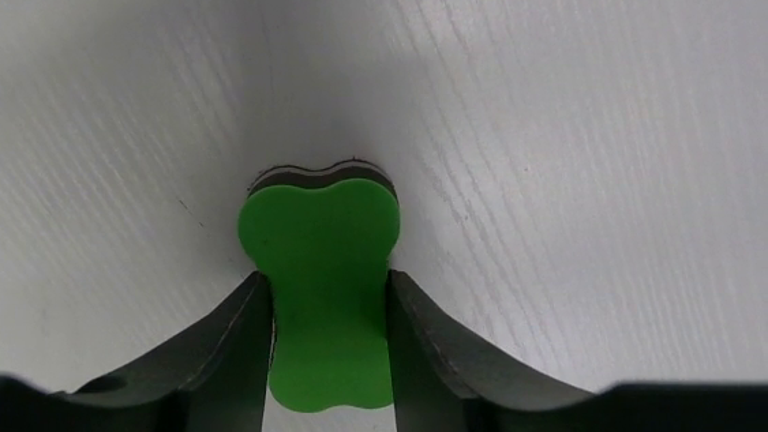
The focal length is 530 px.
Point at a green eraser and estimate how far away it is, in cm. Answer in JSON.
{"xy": [319, 250], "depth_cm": 13.4}
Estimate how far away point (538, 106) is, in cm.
13.3
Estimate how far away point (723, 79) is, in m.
0.130
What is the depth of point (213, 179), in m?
0.143
